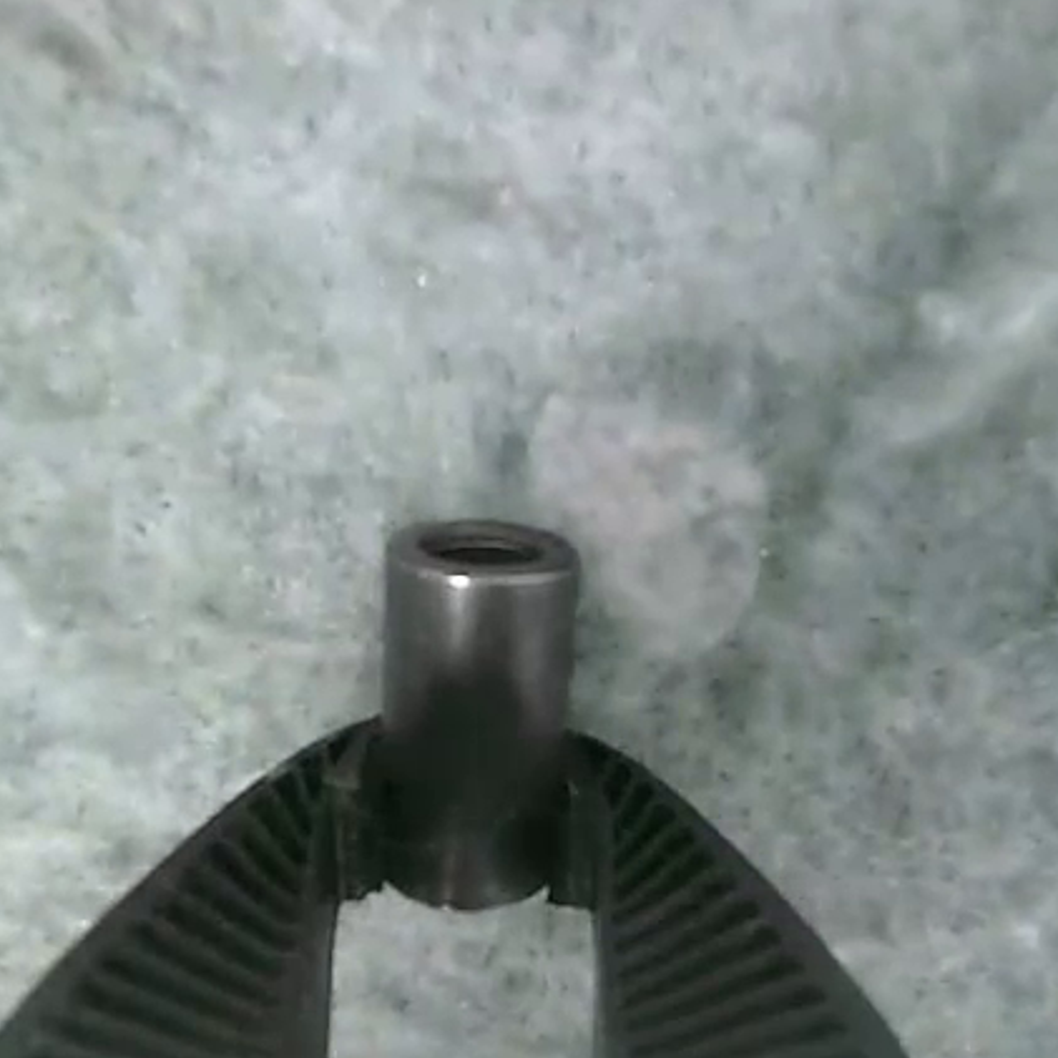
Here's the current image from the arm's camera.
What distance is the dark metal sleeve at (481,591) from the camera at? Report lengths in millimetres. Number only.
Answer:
107
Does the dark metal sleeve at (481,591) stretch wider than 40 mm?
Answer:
no
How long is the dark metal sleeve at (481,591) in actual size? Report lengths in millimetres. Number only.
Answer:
41
